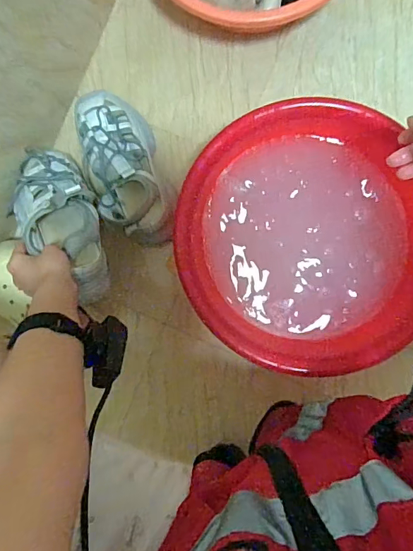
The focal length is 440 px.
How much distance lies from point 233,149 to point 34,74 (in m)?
0.306

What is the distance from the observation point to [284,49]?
2.298ft

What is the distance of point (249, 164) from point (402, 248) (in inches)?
9.82

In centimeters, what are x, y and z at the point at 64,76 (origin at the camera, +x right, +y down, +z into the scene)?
(-22.6, -31.9, 67.5)

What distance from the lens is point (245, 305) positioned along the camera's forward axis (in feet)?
2.188

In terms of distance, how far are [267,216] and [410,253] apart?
8.05 inches

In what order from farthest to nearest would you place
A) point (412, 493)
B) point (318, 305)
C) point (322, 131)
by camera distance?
point (318, 305) → point (322, 131) → point (412, 493)

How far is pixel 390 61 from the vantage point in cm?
69.6

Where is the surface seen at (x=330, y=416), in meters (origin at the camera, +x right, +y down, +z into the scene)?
(0.130, 0.146, 0.474)

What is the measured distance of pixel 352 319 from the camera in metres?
0.661

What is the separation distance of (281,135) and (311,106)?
2.21 inches

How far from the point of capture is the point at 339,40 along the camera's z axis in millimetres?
702

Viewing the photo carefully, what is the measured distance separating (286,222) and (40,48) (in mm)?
431

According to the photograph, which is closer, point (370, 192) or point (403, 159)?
point (403, 159)

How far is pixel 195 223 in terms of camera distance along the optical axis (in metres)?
0.614

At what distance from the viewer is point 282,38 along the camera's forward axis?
2.291 ft

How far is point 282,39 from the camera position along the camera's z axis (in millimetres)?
698

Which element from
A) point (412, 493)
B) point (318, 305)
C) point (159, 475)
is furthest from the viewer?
point (318, 305)

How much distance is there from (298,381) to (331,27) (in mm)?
582

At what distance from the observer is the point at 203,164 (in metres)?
0.596

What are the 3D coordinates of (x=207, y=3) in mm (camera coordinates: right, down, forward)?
(2, -405, 623)

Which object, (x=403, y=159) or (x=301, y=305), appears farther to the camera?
(x=301, y=305)

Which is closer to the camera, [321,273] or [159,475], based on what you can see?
[159,475]
